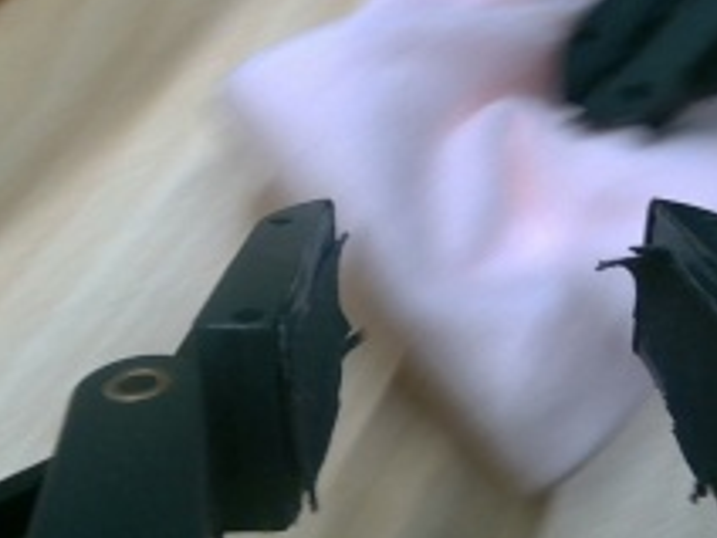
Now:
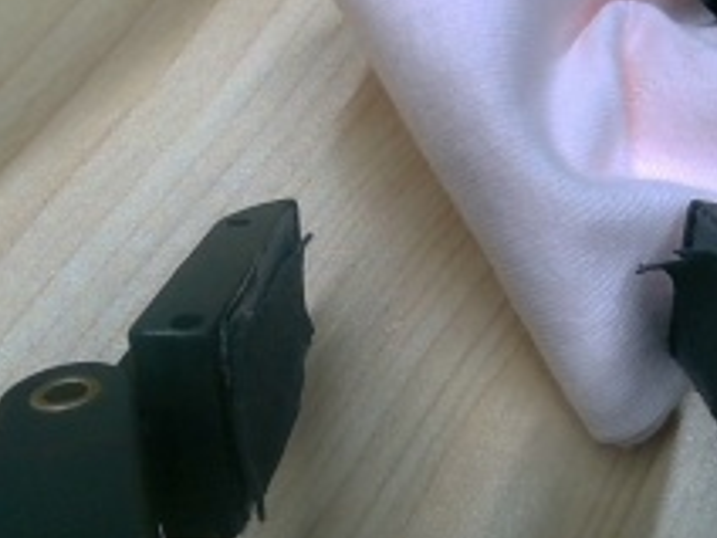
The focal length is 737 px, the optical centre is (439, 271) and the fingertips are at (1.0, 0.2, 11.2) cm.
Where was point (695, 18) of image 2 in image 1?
[560, 117]
